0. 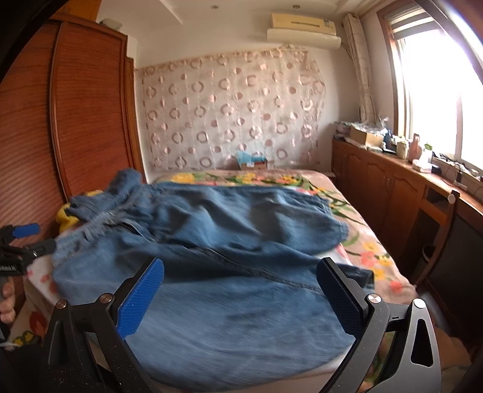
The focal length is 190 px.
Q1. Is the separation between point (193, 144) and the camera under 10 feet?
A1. yes

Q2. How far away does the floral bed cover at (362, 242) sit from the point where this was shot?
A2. 1.7 feet

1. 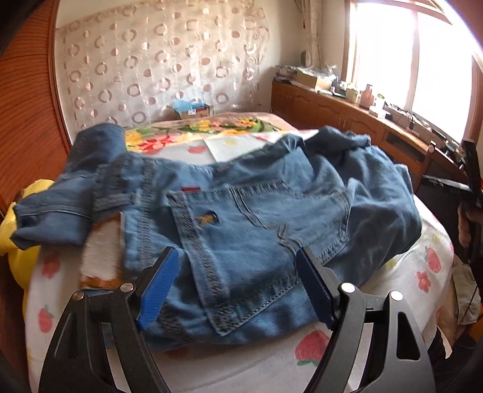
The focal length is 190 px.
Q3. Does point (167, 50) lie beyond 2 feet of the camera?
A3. yes

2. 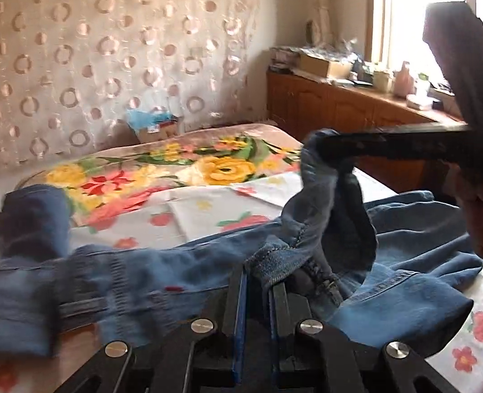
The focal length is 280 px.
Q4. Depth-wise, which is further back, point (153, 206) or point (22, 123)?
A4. point (22, 123)

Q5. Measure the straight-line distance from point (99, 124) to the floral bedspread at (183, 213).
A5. 5.6 feet

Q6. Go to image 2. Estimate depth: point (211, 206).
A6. 1.4 feet

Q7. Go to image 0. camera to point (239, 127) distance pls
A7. 6.6 feet

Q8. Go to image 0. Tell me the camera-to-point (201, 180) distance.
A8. 4.1 feet

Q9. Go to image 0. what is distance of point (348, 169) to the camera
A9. 5.6 feet

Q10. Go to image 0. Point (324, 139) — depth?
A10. 6.4 feet

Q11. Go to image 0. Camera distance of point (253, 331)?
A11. 0.4 feet

